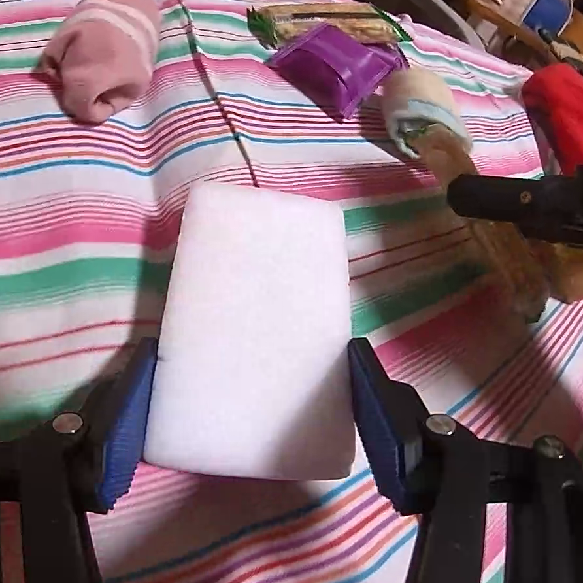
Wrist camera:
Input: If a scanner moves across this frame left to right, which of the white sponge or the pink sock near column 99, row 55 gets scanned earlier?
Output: The pink sock.
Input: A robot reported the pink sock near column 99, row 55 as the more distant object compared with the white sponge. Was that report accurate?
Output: Yes.
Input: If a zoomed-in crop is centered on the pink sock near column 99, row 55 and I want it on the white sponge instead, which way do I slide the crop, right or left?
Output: Right.
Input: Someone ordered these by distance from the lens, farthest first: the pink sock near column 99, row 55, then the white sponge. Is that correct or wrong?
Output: Correct.
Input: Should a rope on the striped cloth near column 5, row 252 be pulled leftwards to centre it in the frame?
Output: No.
